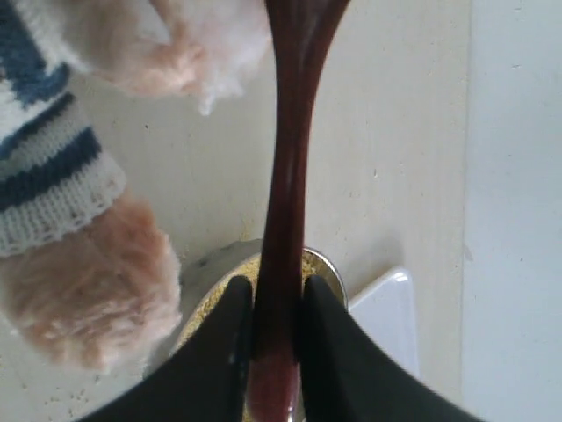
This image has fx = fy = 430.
Of the two, pixel <321, 156> and pixel <62, 297>, the farther is pixel <321, 156>.
Of pixel <206, 346> and pixel <150, 180>, the more remote from the camera is pixel <150, 180>.
Pixel <415, 211> lies at roughly 0.448 m from the camera.
Pixel <355, 118> sits 0.360 m from the camera.
The estimated depth of pixel <417, 28> from the camera is 0.390 m.
In the real scene, pixel <321, 156> and pixel <150, 180> are separated by 0.142 m, point to point.
